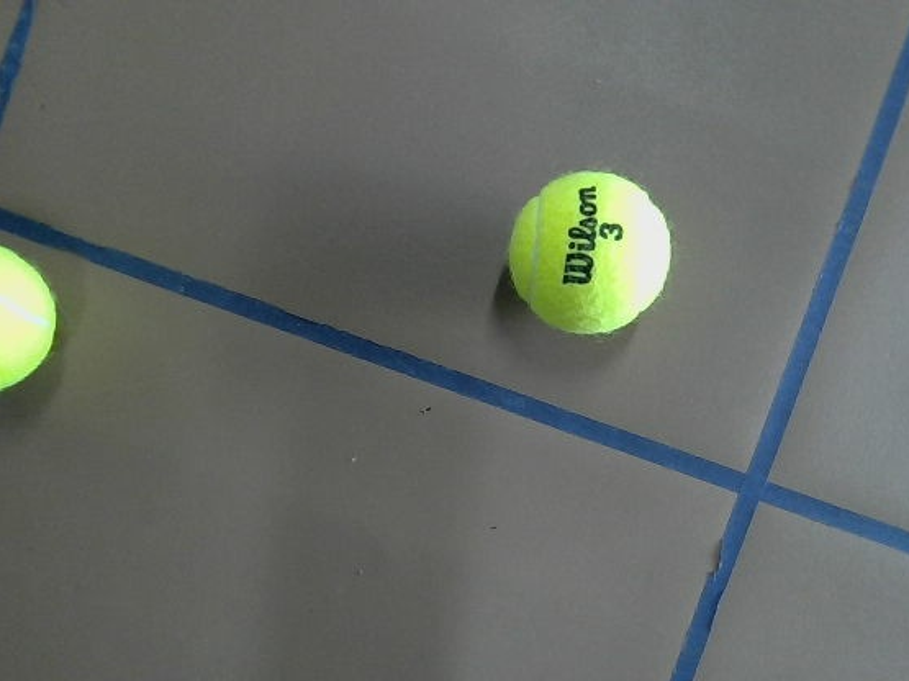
**Estimate the camera's range to the tennis ball at (590, 249).**
29.6 cm

**I need the width of the tennis ball at (590, 249).**
6.4 cm

